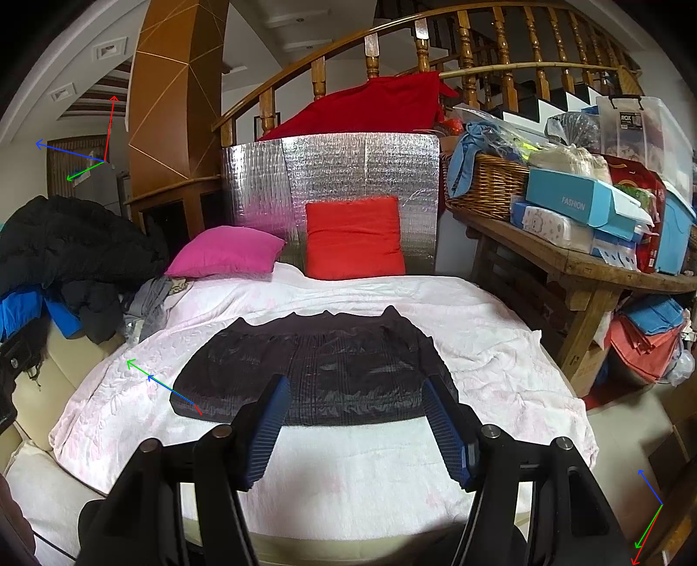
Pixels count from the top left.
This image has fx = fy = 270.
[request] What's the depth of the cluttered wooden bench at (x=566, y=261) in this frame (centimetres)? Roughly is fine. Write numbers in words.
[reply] Forty-four centimetres.
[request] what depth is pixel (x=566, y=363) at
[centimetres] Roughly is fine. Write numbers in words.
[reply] Sixty-three centimetres.
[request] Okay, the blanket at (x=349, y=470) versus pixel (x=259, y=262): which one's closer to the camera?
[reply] The blanket at (x=349, y=470).
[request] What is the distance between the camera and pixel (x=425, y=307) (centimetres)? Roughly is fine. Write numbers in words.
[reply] Seventy-six centimetres.
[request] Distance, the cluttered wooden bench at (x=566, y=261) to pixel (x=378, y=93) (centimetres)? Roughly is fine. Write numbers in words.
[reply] One hundred five centimetres.
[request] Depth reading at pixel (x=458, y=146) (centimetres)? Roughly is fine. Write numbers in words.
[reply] Seventy-three centimetres.
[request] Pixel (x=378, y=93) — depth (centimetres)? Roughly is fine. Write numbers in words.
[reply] Ninety-three centimetres.
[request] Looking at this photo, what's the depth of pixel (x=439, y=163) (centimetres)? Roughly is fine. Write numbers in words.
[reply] One hundred five centimetres.
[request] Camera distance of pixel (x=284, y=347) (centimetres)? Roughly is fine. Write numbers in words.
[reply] Fifty-five centimetres.
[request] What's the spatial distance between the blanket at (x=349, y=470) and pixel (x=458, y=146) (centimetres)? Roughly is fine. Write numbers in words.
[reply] Ninety-three centimetres.
